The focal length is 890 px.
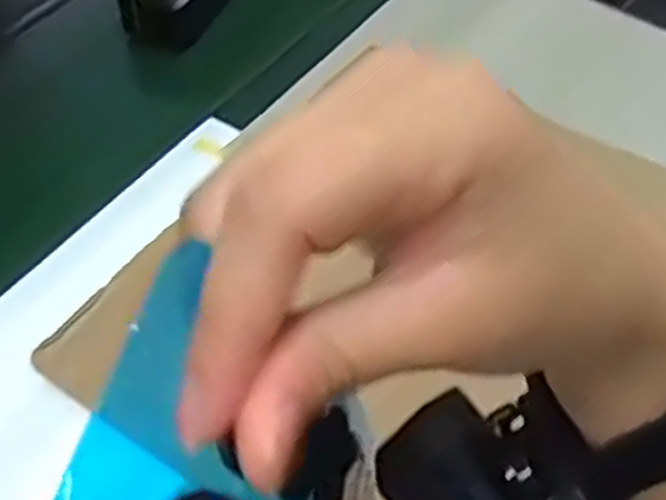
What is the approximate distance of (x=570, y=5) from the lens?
627mm

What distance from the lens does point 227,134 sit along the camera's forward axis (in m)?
0.534

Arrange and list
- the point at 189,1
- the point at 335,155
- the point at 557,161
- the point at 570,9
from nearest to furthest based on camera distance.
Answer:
the point at 335,155 → the point at 557,161 → the point at 189,1 → the point at 570,9

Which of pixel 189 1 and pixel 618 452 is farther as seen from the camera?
pixel 189 1

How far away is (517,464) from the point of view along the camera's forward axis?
0.209m

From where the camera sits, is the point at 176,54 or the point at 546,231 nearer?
the point at 546,231

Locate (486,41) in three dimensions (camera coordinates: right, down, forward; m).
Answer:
(0.115, -0.156, 0.671)

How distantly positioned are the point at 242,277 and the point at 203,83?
1.650ft

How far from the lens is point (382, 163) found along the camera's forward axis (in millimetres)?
135

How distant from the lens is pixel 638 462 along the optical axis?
0.715ft

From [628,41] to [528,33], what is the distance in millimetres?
73

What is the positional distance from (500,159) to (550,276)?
30 millimetres

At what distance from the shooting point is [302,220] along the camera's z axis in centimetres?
13.4

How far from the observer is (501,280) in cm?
15.7

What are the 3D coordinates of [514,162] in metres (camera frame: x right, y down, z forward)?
(0.030, -0.014, 0.147)

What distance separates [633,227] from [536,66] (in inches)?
19.83

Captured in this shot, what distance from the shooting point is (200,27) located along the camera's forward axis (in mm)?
599

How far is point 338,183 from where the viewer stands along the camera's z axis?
0.439ft

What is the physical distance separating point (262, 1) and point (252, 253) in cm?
55.3

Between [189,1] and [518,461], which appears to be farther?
[189,1]

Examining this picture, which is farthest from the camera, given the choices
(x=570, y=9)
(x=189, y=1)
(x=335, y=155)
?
(x=570, y=9)

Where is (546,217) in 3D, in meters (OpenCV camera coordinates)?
(0.037, -0.006, 0.157)
